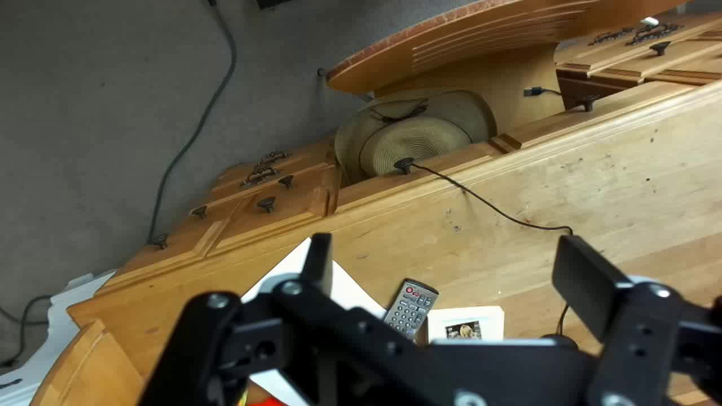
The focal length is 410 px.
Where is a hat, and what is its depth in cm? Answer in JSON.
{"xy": [417, 123], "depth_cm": 74.6}
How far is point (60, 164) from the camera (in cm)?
125.6
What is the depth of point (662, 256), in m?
0.56
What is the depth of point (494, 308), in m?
0.58
